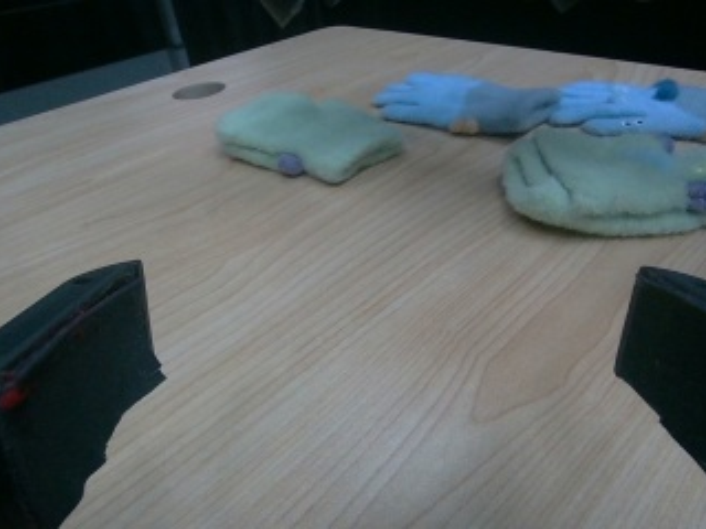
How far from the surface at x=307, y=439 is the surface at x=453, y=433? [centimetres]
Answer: The distance is about 4.4 cm.
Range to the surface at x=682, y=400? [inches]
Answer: 3.0 in, roughly.
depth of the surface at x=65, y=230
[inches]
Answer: Roughly 10.1 in.
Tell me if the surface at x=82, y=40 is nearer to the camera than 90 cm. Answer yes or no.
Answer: No
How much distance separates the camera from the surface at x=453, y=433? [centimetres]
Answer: It's about 14.3 cm away.
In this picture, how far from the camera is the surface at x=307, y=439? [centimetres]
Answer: About 14.5 cm from the camera.
